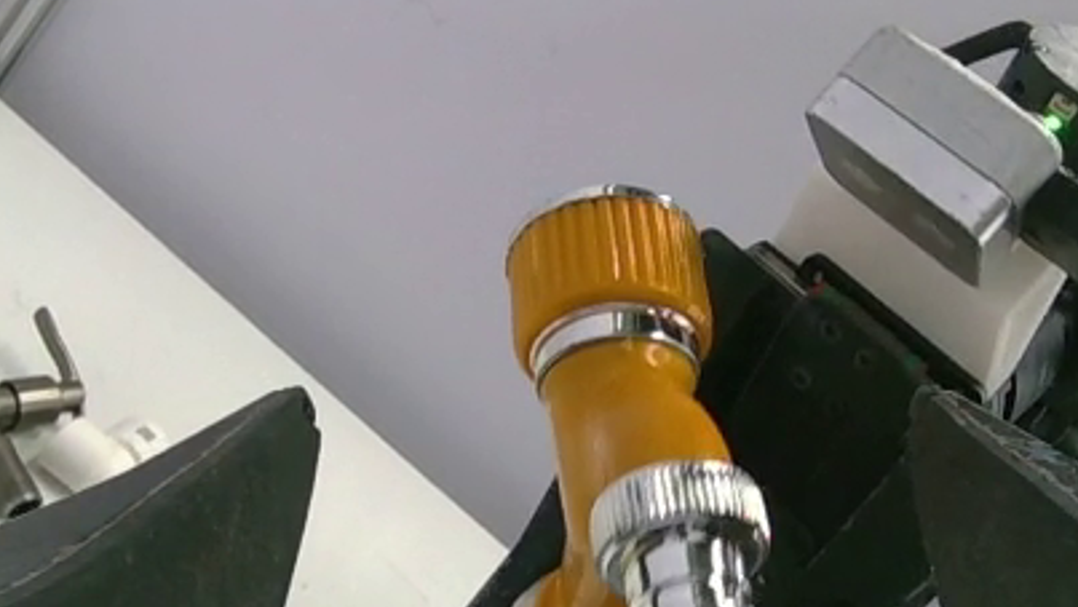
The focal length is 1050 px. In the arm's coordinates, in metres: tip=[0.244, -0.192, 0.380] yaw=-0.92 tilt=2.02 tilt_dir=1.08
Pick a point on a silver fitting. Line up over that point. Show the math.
Silver fitting: at (683, 525)
Where the gripper would land: (585, 436)
Error right in the image ≈ 0.013 m
Error up in the image ≈ -0.019 m
Image right, in the arm's axes = (cos(yaw), sin(yaw)) = (cos(-0.92), sin(-0.92)) = (0.606, -0.796)
Image up, in the arm's axes = (-sin(yaw), cos(yaw)) = (0.796, 0.606)
Move = error right × image right + error up × image up = 0.013 × (0.606, -0.796) + (-0.019) × (0.796, 0.606) = (-0.007, -0.022) m
Target = tip + move = (0.244, -0.192) + (-0.007, -0.022) = (0.237, -0.214) m
Length of the move = √((-0.007)² + (-0.022)²) = 0.023 m
Lined up before moving (within 0.02 m)? 0.023 ≥ 0.02, so no
